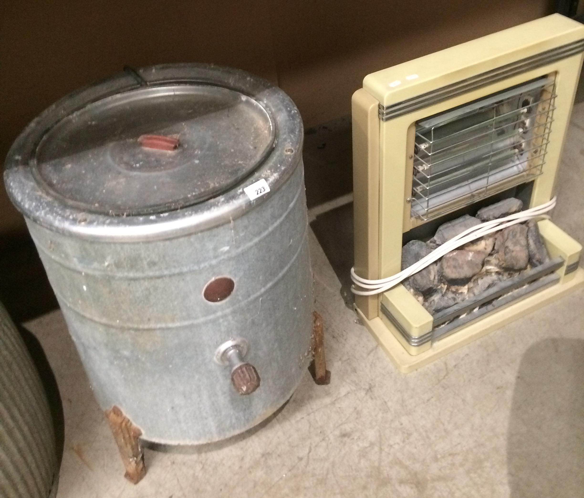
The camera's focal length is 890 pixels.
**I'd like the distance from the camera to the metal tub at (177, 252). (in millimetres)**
1203 millimetres

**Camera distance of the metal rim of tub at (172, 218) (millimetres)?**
1182 millimetres

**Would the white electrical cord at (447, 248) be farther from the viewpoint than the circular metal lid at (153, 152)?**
yes

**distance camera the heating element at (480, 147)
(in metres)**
1.596 metres

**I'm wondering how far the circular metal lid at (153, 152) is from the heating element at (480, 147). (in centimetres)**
61.6 centimetres

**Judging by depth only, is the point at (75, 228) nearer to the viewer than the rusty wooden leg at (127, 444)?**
yes

